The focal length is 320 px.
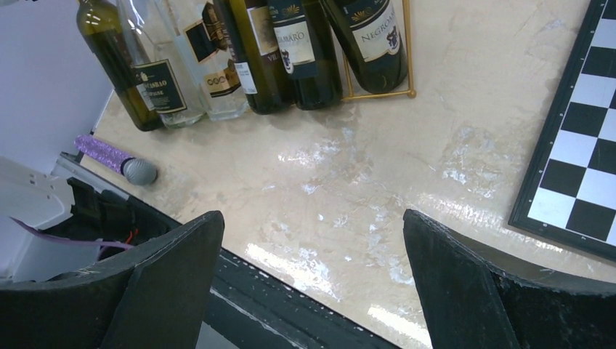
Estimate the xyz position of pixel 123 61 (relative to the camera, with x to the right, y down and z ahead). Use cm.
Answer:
(-30.7, -19.0, 50.4)

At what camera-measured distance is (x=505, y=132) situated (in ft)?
1.294

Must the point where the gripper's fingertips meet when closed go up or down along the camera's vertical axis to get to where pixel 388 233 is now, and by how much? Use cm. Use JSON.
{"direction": "down", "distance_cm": 4.6}

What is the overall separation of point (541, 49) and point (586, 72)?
2.51 inches

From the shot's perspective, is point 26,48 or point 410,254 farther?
point 26,48

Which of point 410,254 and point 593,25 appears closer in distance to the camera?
point 410,254

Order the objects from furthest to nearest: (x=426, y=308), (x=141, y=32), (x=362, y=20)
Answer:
(x=141, y=32) → (x=362, y=20) → (x=426, y=308)

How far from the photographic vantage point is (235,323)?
18.37 inches

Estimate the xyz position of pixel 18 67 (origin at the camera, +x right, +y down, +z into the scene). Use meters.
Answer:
(-0.573, -0.215, 0.605)

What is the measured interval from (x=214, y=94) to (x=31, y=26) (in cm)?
43.4

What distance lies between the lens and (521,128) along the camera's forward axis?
1.274 feet

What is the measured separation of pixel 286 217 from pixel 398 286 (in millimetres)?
188

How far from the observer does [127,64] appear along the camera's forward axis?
1.662 feet

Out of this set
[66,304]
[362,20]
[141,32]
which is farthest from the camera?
[141,32]

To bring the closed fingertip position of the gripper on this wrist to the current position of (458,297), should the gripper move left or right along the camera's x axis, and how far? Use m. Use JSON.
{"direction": "right", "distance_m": 0.045}

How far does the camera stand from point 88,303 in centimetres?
6.2

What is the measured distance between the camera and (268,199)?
50.0 cm

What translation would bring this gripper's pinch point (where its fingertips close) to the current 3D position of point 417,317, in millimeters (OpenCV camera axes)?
(130, 145, 239)

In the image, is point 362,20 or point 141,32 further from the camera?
point 141,32

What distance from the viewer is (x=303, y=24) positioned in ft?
1.272

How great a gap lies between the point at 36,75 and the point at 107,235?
0.386 metres

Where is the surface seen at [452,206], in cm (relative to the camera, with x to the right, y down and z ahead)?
(17.6, 3.5, 39.9)

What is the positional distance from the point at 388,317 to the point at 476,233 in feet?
0.498

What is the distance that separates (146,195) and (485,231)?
0.574 metres

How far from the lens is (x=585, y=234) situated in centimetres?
32.7

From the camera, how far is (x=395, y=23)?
38.0cm

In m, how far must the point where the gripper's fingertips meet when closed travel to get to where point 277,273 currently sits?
0.343
